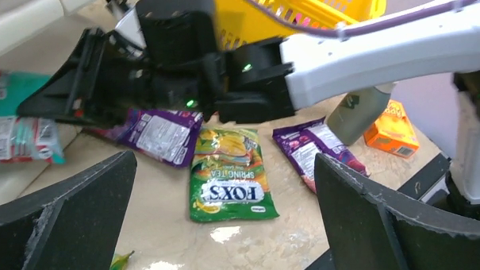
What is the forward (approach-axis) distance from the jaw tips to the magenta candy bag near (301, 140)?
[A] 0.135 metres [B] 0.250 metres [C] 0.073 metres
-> B
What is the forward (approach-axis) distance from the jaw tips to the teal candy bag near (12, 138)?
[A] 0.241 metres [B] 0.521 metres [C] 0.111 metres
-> C
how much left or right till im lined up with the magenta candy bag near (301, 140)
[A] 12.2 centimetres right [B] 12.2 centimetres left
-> A
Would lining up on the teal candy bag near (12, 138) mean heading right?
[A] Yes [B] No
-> B
